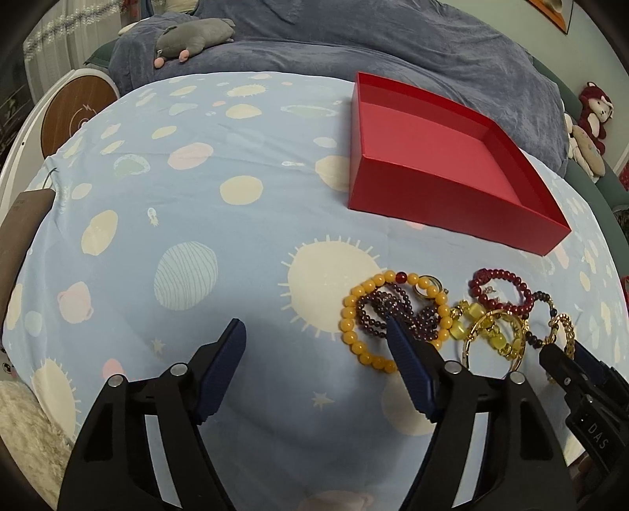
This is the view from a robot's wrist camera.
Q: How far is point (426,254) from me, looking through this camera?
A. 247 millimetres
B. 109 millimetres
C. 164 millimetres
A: C
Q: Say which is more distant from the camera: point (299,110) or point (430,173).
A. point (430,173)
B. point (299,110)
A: B
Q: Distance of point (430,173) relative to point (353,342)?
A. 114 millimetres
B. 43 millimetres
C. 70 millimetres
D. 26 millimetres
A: A
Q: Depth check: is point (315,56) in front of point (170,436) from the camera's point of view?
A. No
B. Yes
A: A
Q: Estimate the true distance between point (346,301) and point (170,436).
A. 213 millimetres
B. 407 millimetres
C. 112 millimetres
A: C
